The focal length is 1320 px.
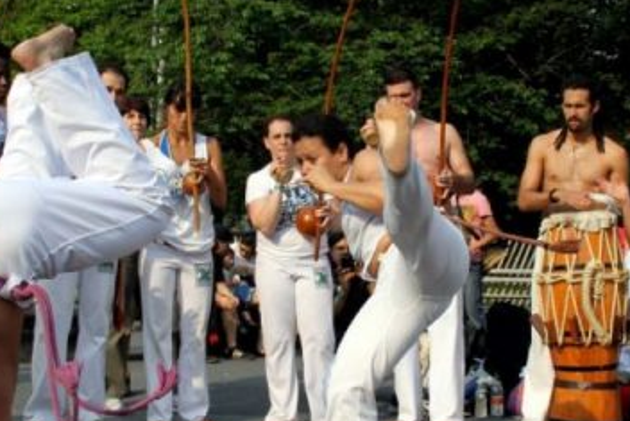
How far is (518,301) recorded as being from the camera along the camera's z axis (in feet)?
44.2

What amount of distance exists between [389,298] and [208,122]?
64.3 feet

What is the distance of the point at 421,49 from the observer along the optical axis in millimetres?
24165

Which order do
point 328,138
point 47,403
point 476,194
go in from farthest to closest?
1. point 476,194
2. point 47,403
3. point 328,138

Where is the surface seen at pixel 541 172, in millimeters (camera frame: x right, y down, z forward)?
(1453, -242, 8449)

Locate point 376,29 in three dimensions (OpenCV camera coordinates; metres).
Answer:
(1.17, -3.39, 25.01)

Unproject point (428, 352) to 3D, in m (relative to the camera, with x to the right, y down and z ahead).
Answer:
(0.86, 1.06, 9.91)

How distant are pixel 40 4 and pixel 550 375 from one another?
79.4 feet

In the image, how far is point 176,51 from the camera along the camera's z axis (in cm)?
2435

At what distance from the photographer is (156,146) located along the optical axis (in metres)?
9.07

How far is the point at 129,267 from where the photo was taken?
33.0 feet

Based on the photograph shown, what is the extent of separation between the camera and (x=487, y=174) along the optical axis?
25.0 m

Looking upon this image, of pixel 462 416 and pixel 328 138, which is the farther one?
pixel 462 416

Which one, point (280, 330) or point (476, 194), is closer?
point (280, 330)

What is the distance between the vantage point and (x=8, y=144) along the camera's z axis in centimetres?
555

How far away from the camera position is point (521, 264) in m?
14.5

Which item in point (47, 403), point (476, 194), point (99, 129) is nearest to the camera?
point (99, 129)

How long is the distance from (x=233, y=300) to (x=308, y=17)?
1215 centimetres

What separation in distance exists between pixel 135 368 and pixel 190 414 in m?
3.62

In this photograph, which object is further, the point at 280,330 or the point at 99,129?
the point at 280,330

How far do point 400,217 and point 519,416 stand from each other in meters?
4.86

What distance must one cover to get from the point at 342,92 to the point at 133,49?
4.94 meters

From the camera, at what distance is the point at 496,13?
25714 millimetres
